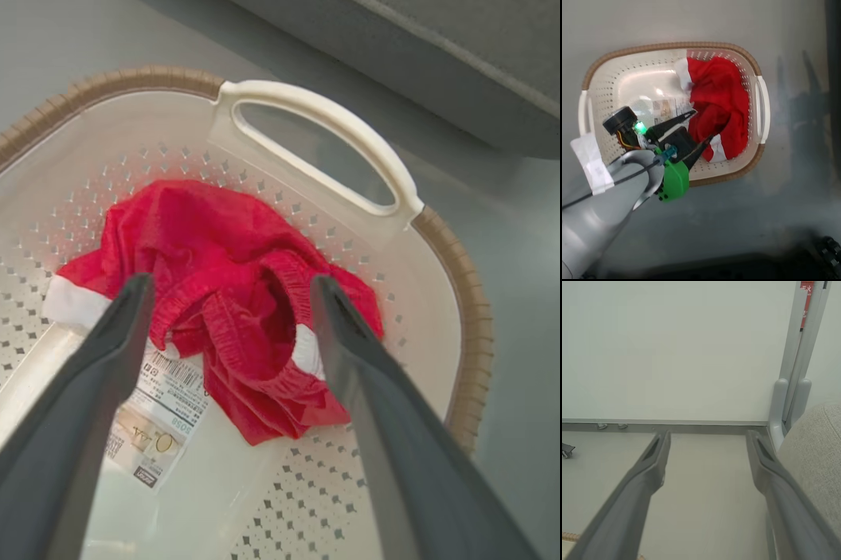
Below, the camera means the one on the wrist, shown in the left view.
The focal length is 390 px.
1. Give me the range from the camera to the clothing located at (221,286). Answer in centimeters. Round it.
Around 24 centimeters.
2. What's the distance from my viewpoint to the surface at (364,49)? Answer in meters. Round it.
About 0.34 meters.
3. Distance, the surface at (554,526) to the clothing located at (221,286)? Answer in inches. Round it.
roughly 13 inches
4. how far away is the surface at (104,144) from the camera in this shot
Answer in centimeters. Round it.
Roughly 19 centimeters from the viewpoint.
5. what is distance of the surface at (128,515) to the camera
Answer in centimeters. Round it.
About 25 centimeters.
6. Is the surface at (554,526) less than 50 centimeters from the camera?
yes
